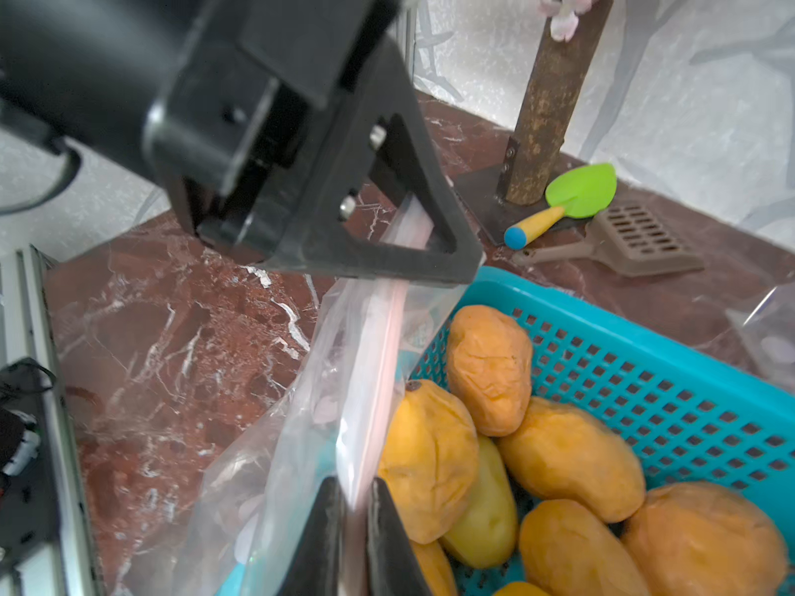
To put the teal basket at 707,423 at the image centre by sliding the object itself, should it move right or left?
left
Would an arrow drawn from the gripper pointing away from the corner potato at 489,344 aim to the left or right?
left
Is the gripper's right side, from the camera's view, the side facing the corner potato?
yes
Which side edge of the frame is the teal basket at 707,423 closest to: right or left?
right
